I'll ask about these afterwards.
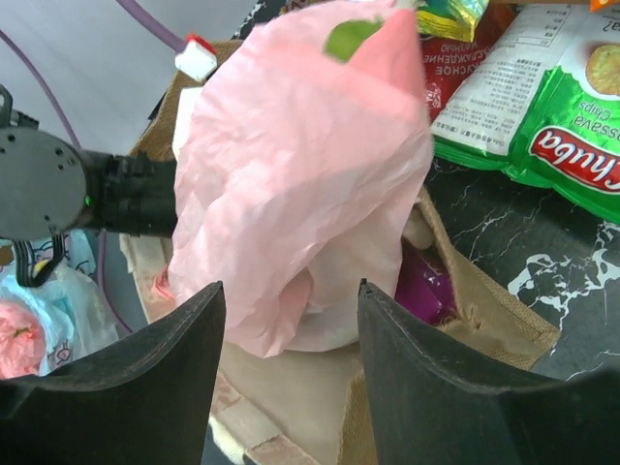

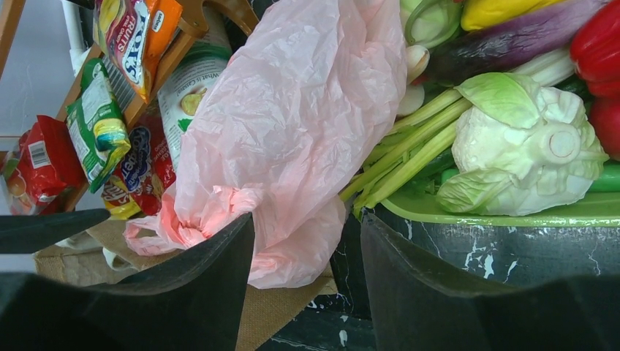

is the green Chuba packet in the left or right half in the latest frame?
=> left
